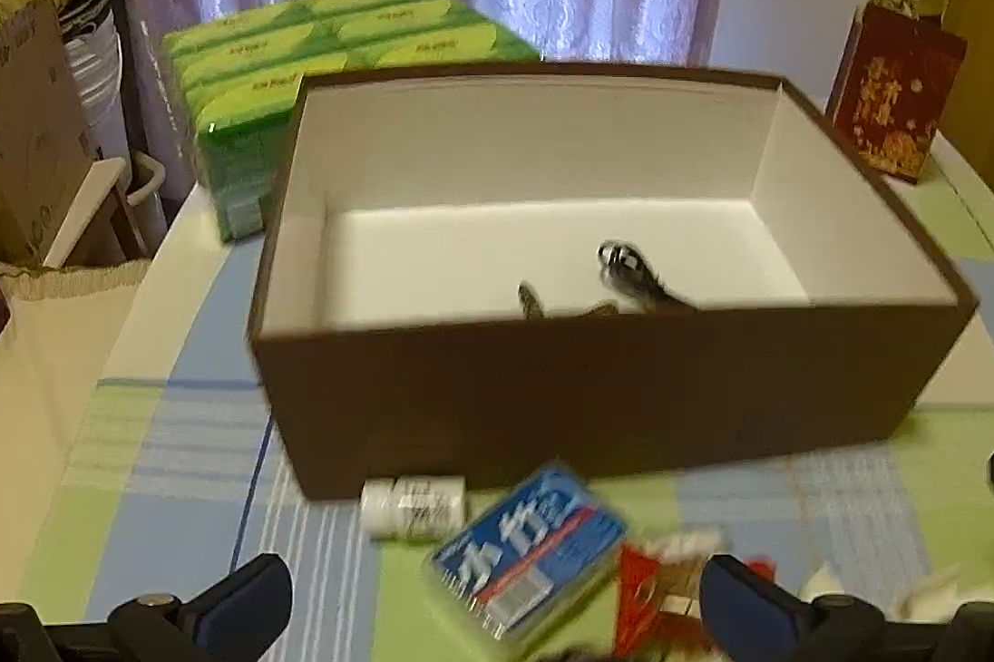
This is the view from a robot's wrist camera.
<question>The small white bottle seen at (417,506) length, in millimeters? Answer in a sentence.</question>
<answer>The actual length of the small white bottle seen at (417,506) is close to 48 mm.</answer>
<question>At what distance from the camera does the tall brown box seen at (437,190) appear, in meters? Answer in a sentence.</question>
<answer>The range from the camera to the tall brown box seen at (437,190) is 0.471 m.</answer>
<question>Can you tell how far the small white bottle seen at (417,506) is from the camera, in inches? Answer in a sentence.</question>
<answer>The distance from the camera to the small white bottle seen at (417,506) is 11.8 in.</answer>
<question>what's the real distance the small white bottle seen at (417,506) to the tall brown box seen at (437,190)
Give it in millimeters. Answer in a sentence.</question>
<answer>Between the small white bottle seen at (417,506) and the tall brown box seen at (437,190), the distance is 261 mm.</answer>
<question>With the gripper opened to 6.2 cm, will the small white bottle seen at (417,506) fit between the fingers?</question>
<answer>yes</answer>
